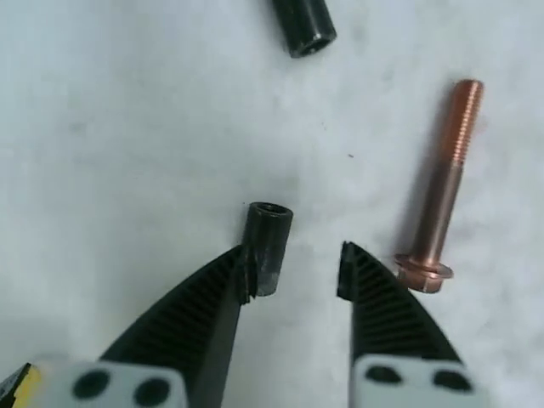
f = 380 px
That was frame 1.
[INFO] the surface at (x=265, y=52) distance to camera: 143 mm
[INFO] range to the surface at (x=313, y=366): 158 mm
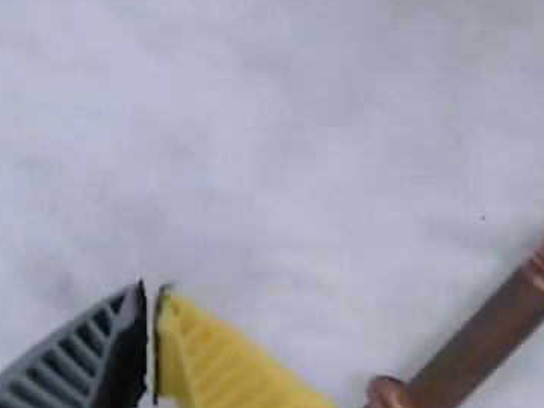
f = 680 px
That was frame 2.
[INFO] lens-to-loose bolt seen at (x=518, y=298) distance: 130 mm
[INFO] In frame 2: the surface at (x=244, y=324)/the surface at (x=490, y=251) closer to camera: the surface at (x=490, y=251)
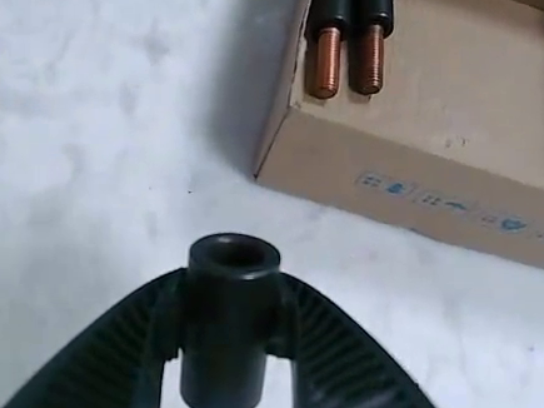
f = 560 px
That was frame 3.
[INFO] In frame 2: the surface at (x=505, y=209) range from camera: 138 mm
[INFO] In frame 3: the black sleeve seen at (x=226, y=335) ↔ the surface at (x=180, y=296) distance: 13 mm
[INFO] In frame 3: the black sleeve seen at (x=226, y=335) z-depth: 122 mm
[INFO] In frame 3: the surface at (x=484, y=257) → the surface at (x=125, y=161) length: 145 mm
